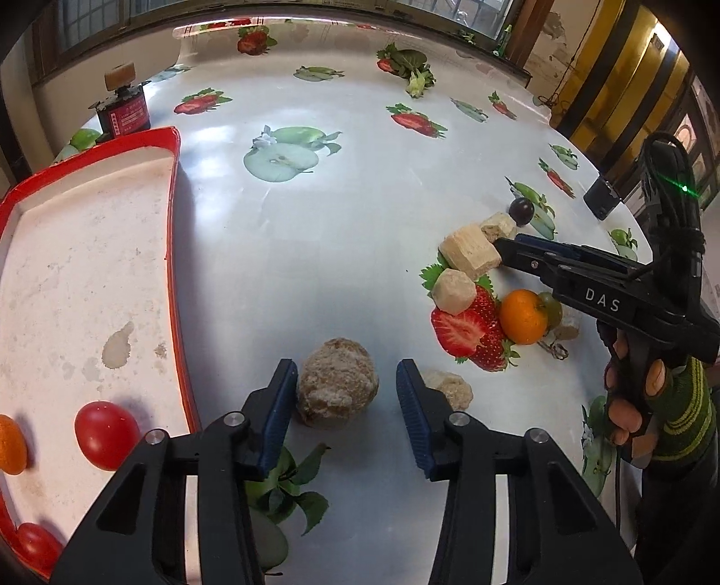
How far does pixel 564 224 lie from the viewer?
0.255m

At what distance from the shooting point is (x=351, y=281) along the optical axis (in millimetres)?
157

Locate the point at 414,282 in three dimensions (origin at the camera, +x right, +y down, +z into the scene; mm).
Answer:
(41, -8, 164)

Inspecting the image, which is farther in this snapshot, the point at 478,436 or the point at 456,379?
the point at 456,379

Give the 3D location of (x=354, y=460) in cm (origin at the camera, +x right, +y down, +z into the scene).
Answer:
(0.4, 7.6, 11.1)

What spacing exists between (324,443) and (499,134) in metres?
0.478

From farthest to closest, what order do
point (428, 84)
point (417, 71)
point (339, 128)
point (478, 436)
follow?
1. point (428, 84)
2. point (417, 71)
3. point (339, 128)
4. point (478, 436)

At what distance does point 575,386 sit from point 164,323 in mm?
278

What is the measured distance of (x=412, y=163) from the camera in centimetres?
22.9

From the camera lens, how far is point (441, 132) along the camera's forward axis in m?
0.282

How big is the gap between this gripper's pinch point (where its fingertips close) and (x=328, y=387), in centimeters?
3.1

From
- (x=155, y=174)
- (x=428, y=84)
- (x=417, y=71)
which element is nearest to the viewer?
(x=155, y=174)

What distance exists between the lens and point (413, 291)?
161 mm

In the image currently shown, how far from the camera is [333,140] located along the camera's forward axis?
22.5 centimetres

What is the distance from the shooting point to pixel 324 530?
0.300 feet

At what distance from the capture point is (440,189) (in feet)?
0.713

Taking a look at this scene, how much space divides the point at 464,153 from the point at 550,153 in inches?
12.73

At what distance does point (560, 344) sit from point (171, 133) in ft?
1.116

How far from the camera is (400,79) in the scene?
14.94 inches

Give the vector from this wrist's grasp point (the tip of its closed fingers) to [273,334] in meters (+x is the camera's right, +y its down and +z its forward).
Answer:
(-0.036, -0.015, 0.003)

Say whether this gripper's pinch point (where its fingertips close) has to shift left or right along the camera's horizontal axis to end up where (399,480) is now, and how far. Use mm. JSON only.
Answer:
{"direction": "right", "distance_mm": 25}

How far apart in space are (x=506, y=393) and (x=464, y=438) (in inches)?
3.80

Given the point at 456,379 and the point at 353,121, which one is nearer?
the point at 456,379

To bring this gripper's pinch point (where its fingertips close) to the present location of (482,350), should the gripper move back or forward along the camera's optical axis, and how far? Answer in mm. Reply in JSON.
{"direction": "forward", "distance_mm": 20}

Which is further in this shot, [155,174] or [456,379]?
[155,174]

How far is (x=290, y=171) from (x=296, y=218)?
0.171 feet

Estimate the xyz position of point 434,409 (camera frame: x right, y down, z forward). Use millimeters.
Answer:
(29, 38, 83)
